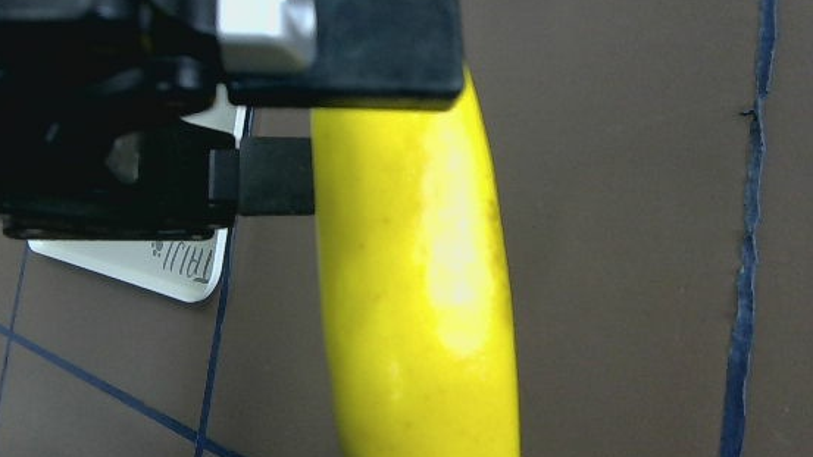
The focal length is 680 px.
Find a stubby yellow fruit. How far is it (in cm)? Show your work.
Position in the image: (418, 322)
Edge pixels: (323, 305), (507, 284)
Apparent size = sqrt((507 - 323)^2 + (305 - 284)^2) = 185 px
Physical size ≈ 4.0 cm
Depth = focal length * physical size / apparent size = 680 * 4.0 / 185 = 14.7 cm
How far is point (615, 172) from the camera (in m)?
0.385
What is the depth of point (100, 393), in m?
0.690
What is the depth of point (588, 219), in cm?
39.1
